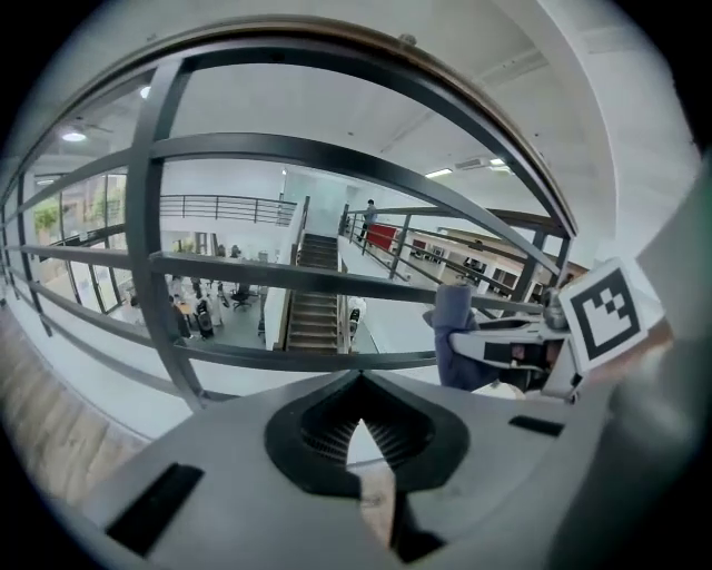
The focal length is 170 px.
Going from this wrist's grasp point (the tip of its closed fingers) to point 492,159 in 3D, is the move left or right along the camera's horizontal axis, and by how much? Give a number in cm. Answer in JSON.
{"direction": "right", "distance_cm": 287.7}

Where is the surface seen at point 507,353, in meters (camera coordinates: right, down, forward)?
(0.164, 0.073, 0.142)

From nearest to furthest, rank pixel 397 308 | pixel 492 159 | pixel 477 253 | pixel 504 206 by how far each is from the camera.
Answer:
pixel 477 253
pixel 397 308
pixel 492 159
pixel 504 206

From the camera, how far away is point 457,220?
5237mm

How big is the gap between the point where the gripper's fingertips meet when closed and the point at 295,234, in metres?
4.67

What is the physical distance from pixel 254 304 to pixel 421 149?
296.35 inches

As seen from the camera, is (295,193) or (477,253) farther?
(295,193)

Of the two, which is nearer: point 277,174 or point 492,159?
point 492,159

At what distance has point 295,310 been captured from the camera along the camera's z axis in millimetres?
4155

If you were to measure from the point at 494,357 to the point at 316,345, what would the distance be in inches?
161.56

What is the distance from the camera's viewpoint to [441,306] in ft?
0.68

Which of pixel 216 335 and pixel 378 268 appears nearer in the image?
pixel 378 268

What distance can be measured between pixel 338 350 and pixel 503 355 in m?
4.12

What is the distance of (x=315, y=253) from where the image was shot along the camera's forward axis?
5.35 m

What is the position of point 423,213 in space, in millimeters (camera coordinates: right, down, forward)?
(652, -754, 1567)

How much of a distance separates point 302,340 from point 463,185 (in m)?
7.13

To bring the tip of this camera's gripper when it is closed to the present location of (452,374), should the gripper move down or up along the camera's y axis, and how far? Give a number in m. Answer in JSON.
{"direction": "down", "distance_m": 0.059}

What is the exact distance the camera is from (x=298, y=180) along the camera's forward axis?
621.0 cm

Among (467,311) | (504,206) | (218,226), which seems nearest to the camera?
(467,311)

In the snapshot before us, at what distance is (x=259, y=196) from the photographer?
16.794ft

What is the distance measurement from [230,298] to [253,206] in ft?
11.06

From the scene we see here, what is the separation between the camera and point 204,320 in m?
3.32

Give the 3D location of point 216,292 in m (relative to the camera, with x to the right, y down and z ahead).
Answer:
(-3.927, 0.142, 3.800)

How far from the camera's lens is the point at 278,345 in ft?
8.81

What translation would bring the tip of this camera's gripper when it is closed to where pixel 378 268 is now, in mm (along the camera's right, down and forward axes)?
(292, -332, 2426)

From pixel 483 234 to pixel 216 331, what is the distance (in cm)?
841.4

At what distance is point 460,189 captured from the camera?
503.4 cm
